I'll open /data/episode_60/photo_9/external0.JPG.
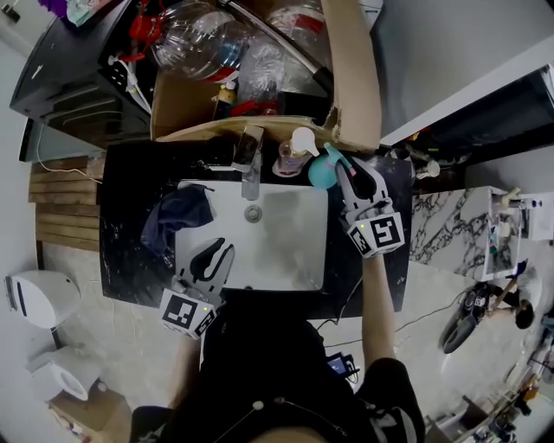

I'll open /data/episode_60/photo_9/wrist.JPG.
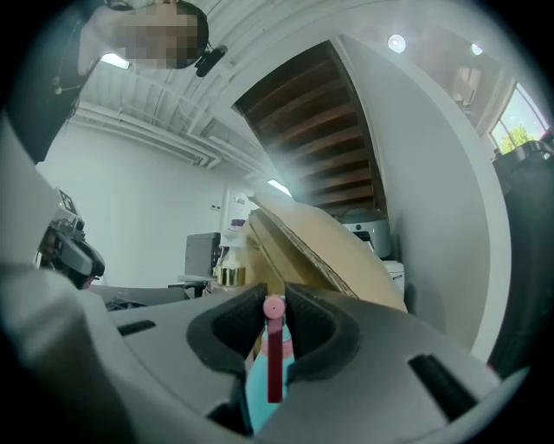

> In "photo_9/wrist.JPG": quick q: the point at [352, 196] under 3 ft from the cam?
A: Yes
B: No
B: No
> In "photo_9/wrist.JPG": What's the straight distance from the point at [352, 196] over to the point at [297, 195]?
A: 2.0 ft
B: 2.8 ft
B: 2.8 ft
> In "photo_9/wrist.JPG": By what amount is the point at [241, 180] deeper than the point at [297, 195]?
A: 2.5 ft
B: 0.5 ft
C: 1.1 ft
A: 2.5 ft
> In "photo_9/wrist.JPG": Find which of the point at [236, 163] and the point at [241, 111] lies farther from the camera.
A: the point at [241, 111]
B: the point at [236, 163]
B: the point at [236, 163]
